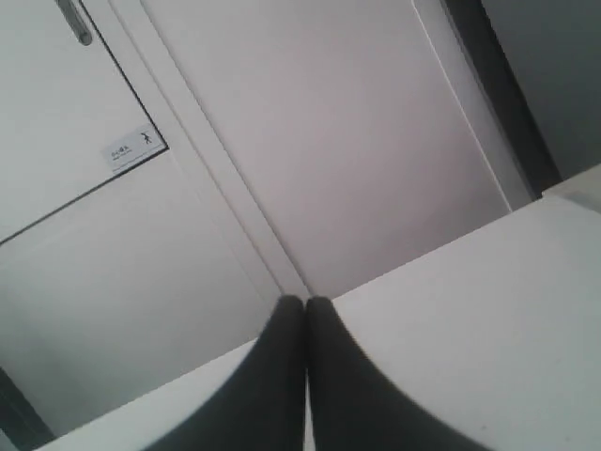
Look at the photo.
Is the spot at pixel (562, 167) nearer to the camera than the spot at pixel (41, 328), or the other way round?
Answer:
The spot at pixel (562, 167)
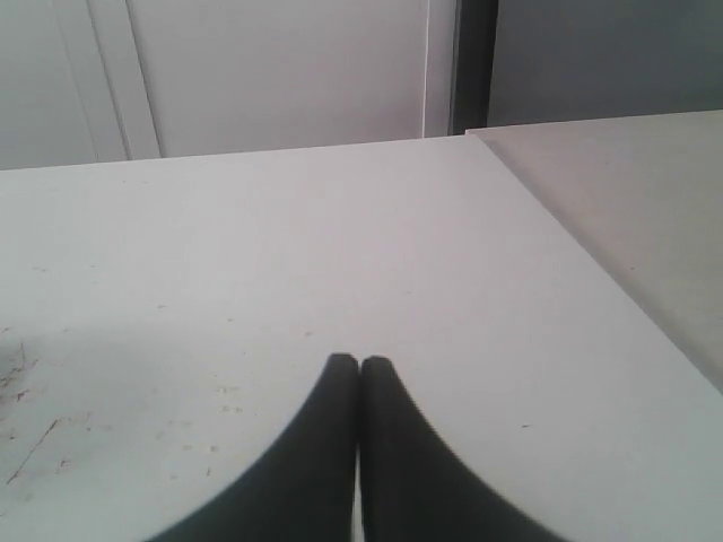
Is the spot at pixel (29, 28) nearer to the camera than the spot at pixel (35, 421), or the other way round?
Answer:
The spot at pixel (35, 421)
